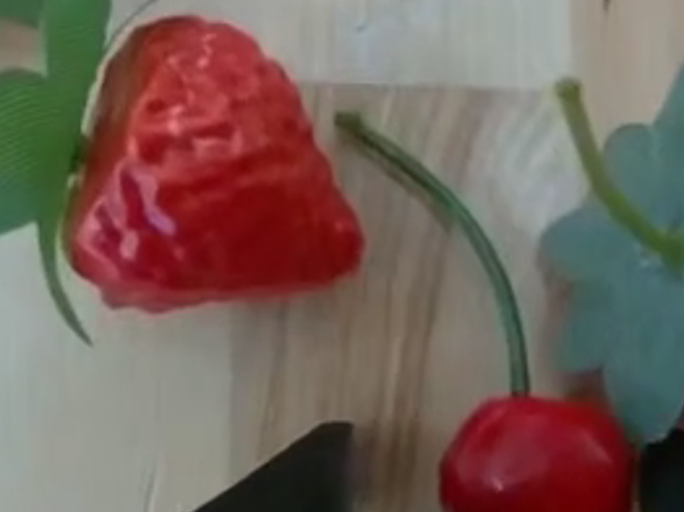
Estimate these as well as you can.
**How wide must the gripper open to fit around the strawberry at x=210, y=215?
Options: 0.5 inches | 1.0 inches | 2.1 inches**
1.0 inches

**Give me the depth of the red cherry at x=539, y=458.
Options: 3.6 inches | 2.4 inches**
3.6 inches

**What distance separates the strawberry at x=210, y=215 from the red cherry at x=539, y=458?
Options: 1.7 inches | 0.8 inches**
1.7 inches

